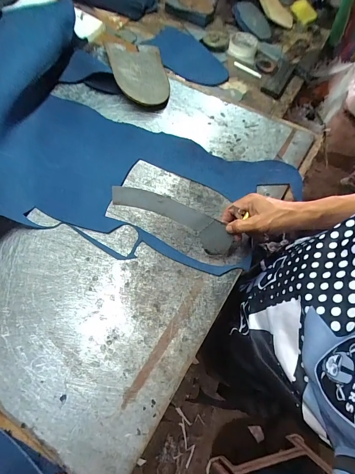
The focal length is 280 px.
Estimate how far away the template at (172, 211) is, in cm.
47.5
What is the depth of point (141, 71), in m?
0.699
